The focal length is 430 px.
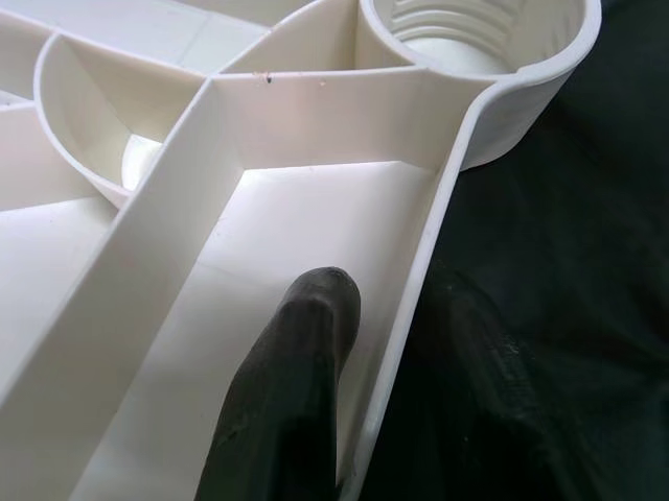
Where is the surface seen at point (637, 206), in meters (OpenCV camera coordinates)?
(0.083, -0.013, 0.116)

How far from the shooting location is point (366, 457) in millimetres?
66

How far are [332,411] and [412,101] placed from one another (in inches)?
3.19

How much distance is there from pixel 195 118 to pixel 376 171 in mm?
55

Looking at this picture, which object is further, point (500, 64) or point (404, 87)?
point (500, 64)

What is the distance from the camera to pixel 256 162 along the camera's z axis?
0.442ft

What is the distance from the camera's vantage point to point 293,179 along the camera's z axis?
134 mm

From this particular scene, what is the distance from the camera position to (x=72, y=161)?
4.46 inches

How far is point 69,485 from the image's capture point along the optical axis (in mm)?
95

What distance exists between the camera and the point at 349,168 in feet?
0.43

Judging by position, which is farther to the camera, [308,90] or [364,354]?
[308,90]

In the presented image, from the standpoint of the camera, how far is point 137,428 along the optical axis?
0.337 ft

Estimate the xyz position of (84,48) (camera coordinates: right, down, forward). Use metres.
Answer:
(-0.073, -0.059, 0.118)

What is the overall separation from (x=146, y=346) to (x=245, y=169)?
0.06 m

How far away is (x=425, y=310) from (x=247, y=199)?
0.08 m

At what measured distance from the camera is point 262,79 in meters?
0.11

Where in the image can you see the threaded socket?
(475,30)
